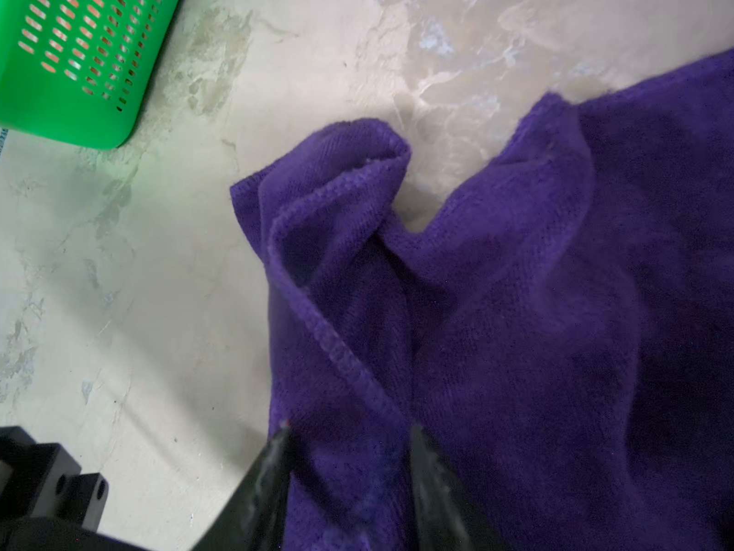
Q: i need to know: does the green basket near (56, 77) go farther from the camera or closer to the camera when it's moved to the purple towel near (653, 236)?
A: Closer
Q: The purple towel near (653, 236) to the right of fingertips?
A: Yes
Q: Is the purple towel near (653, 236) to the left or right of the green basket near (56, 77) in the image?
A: Right
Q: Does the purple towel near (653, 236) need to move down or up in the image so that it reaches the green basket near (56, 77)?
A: Up
